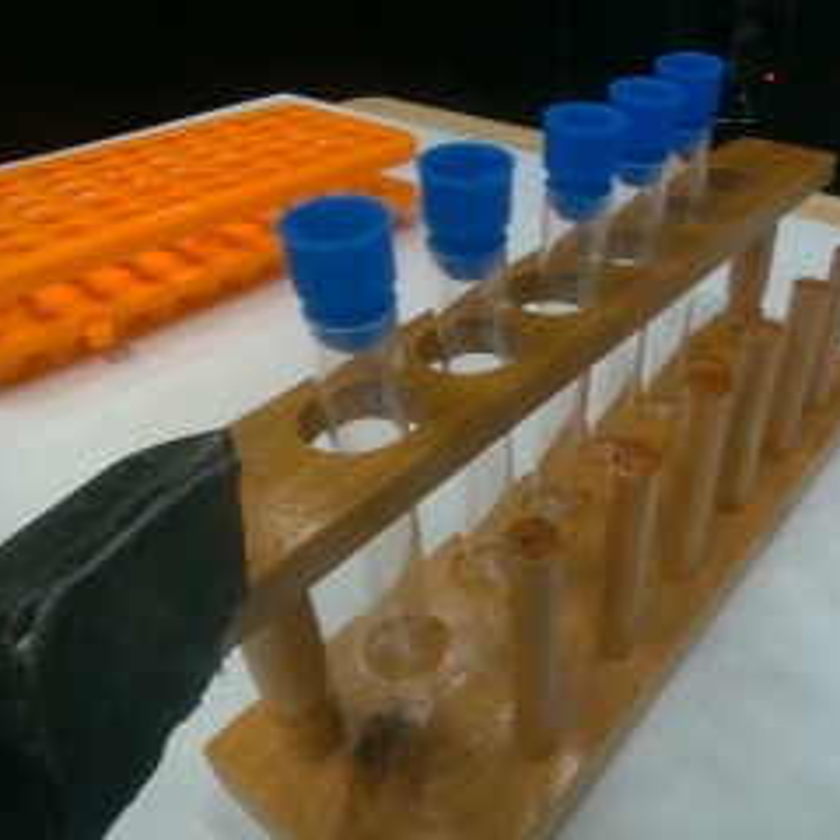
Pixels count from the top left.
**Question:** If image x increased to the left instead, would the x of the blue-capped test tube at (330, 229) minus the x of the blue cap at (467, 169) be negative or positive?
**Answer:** positive

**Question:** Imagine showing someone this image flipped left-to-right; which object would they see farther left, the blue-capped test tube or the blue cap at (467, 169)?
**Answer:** the blue cap

